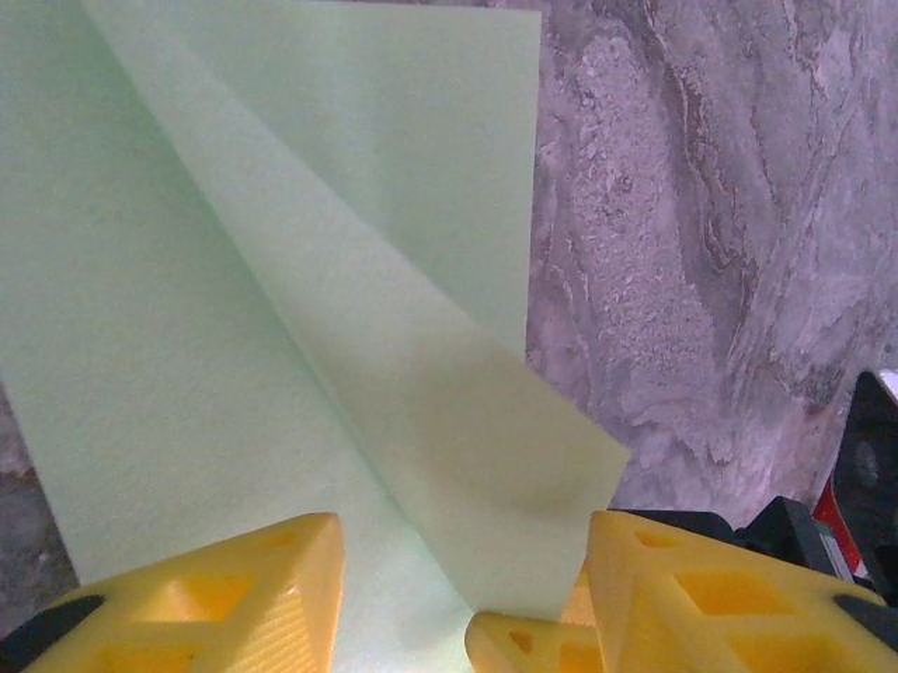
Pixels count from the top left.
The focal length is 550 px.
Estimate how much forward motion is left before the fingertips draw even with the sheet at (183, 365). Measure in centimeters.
0.7 cm.

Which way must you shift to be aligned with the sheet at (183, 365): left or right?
Left.

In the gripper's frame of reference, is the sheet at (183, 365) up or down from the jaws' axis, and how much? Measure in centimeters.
Up 3.0 cm.

